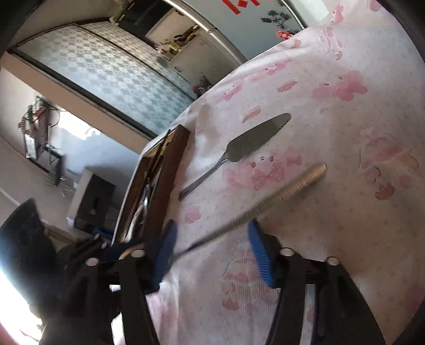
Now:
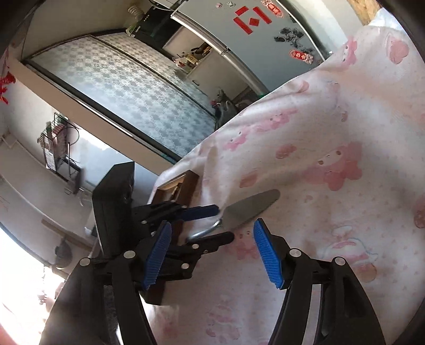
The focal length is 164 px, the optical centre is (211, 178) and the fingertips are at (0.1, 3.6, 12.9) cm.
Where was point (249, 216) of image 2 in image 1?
[260, 142]
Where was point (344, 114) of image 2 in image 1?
[339, 54]
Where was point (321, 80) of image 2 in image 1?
[313, 36]
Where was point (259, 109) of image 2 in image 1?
[252, 65]
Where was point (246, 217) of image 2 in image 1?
[256, 144]
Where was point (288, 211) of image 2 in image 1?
[305, 125]
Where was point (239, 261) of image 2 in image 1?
[257, 191]
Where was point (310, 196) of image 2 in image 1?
[325, 108]
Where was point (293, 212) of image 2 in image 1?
[311, 123]
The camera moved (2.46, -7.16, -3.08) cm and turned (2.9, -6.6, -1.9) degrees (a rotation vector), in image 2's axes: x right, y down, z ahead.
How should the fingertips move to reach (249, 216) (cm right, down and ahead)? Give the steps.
Same point in image 1: (260, 142)
Lens distortion: small
With the camera's turn undone = (260, 142) rotated by (-2.9, 6.6, 1.9) degrees = (282, 151)
Parallax in y = 151 - 216 = -65 px
Pixels from centre = 151 - 178 = -27 px
Depth = (focal length * move down - pixels from centre * move ahead) / parallax = (164 * (-7.16) - (-27) * (-3.08)) / (-65) = (-1174.24 - 83.16) / (-65) = -1257.4 / (-65) = 19.3 cm
Right of the camera: about 4.6 cm
Down from the camera: about 4.6 cm
From the fingertips = (right, down, depth) - fingertips = (4.6, 4.6, 19.3) - (0.1, 3.6, 12.9) = (4.5, 1.0, 6.4) cm
If I closed now, would that point be between the fingertips? no
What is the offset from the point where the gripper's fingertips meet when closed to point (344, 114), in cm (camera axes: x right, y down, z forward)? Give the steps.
Same point in image 1: (339, 54)
Lens distortion: too large to triangulate
Depth: about 12.8 cm
Right of the camera: about 15.1 cm
Down from the camera: about -7.3 cm
From the fingertips = (right, down, depth) - fingertips = (15.1, -7.3, 12.8) - (0.1, 3.6, 12.9) = (15.0, -10.9, -0.1) cm
If I closed now, would that point be between the fingertips? no
